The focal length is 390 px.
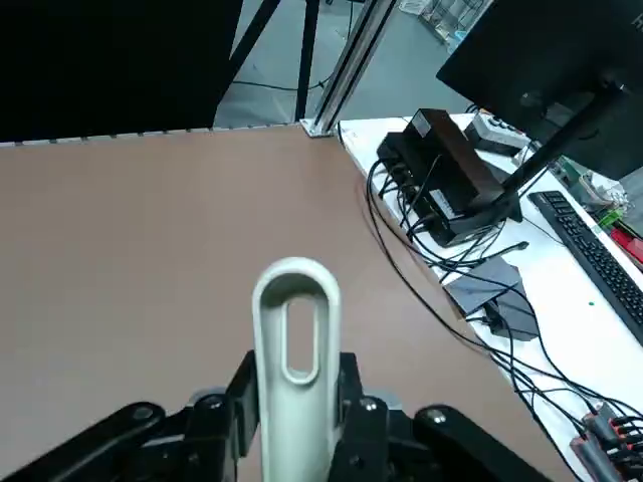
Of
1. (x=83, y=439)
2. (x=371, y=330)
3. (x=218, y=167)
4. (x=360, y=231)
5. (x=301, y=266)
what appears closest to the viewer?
(x=83, y=439)

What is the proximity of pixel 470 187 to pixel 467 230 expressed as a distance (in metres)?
0.087

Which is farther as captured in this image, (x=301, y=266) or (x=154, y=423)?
(x=301, y=266)

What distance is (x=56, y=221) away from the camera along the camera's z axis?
1.609 ft

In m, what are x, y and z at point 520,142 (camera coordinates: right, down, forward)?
(0.560, -0.296, 1.097)

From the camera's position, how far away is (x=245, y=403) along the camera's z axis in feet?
0.386

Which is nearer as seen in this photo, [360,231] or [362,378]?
[362,378]

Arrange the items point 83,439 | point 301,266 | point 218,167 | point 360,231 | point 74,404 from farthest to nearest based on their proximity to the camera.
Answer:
point 360,231, point 218,167, point 74,404, point 301,266, point 83,439

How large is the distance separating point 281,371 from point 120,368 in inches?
14.34

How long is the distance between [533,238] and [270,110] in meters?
1.451

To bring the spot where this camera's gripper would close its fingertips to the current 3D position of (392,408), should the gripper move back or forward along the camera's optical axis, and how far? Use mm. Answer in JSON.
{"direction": "back", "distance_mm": 39}

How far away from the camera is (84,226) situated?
0.502m

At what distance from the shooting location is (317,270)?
0.131m

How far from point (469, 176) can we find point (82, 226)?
637 mm

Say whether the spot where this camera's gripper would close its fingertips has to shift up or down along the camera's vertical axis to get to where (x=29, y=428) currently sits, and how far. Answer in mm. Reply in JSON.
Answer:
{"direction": "down", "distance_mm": 124}

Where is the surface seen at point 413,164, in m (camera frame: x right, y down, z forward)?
(0.184, -0.168, 0.793)

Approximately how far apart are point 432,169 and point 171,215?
1.622 ft

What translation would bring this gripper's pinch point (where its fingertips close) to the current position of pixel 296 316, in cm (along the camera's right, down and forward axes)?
(-2.9, 4.9, 39.7)

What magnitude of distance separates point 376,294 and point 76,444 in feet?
1.851

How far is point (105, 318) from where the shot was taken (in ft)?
1.481

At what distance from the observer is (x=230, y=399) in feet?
0.372

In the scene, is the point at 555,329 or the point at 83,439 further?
the point at 555,329

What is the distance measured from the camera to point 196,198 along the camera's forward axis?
59.9 cm

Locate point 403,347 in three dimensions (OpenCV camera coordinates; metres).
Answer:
(0.123, 0.156, 0.598)

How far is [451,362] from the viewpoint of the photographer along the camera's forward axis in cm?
62.1

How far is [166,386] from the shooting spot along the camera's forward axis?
43.9 centimetres

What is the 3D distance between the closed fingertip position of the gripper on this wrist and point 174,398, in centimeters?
34.2
